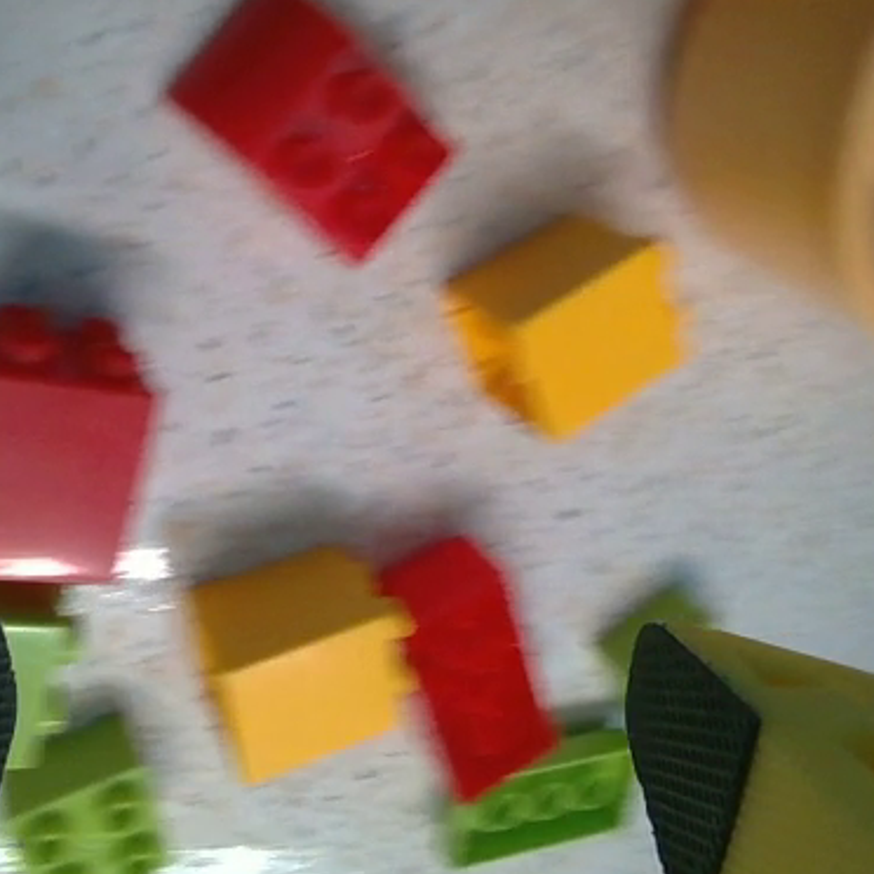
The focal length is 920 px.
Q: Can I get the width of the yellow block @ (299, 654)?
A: 4.3 cm
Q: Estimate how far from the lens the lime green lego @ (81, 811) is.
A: 19.6 cm
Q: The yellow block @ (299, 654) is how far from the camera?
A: 18.9 cm
